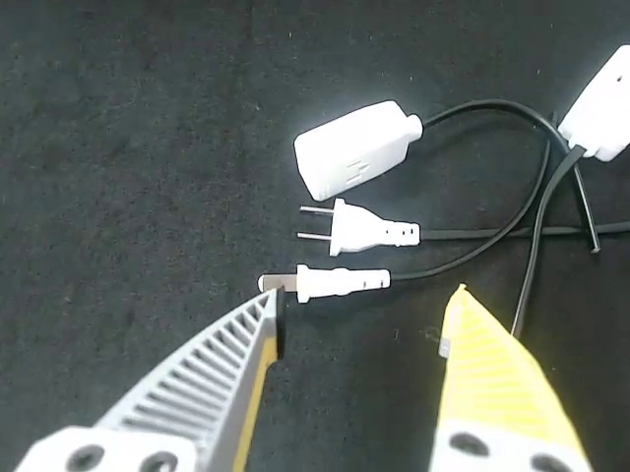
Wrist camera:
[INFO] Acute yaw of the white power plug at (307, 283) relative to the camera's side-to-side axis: 0°
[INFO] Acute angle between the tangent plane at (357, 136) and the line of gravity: 84°
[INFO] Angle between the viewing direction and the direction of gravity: 21°
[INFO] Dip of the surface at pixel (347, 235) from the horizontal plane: 21°
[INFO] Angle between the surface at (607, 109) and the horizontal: 12°
